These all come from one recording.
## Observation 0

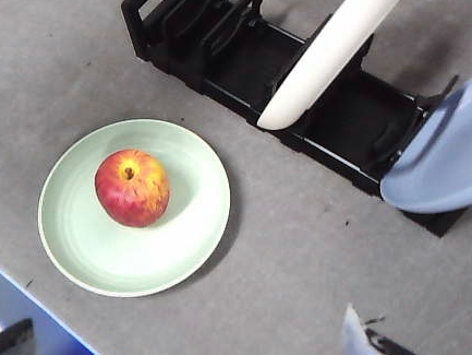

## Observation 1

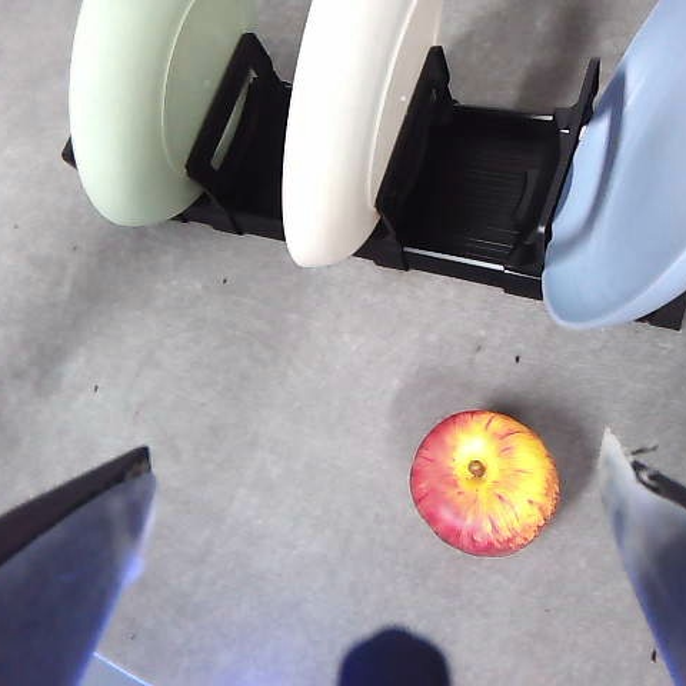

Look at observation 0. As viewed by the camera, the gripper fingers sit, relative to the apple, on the right.
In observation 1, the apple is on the right.
